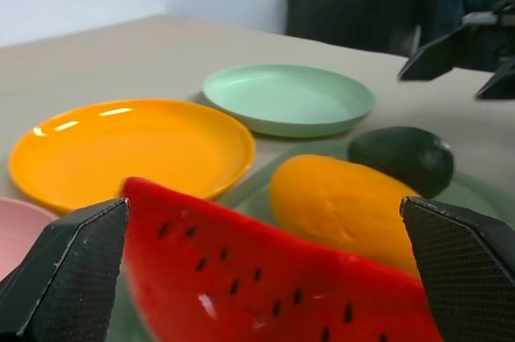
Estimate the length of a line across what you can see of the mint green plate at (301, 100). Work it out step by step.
True span ~ 19.0 cm
Edge pixels: (205, 97), (375, 104)
Span in pixels = sqrt((375 - 205)**2 + (104 - 97)**2) = 170 px
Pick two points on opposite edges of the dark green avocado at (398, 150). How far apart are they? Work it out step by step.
True span ~ 6.6 cm
Edge pixels: (363, 133), (451, 176)
Span in pixels = sqrt((451 - 363)**2 + (176 - 133)**2) = 98 px
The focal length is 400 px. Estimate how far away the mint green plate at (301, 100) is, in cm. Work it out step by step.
Depth = focal length * true span / span in pixels = 400 * 19.0 / 170 = 44.7 cm
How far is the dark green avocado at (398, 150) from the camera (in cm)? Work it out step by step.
Depth = focal length * true span / span in pixels = 400 * 6.6 / 98 = 26.9 cm
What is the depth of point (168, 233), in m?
0.167
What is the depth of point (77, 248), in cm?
7.1
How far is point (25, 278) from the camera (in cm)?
6.3
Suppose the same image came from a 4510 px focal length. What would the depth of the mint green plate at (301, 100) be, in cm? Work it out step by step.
Depth = focal length * true span / span in pixels = 4510 * 19.0 / 170 = 504.1 cm
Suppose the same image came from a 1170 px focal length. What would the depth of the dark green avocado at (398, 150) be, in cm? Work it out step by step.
Depth = focal length * true span / span in pixels = 1170 * 6.6 / 98 = 78.8 cm
